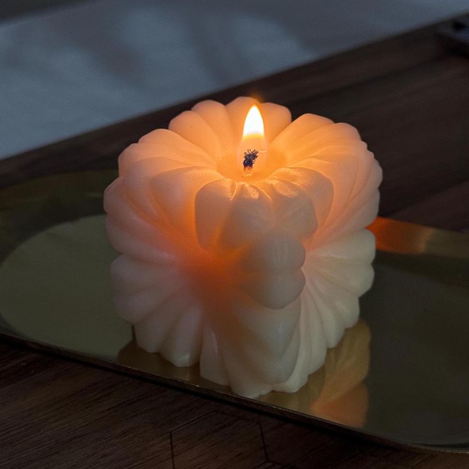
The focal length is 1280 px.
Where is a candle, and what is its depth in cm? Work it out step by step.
Pixel: (245, 240)
Opposite edges: (219, 383), (267, 102)
Size in the image = sqrt((267 - 219)^2 + (383 - 102)^2) = 285 px
True size: about 7.5 cm
Distance from the camera = focal length * true size / size in the image = 1280 * 7.5 / 285 = 33.7 cm
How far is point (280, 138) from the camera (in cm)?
35.0
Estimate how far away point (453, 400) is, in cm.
34.1
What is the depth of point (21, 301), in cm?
36.9
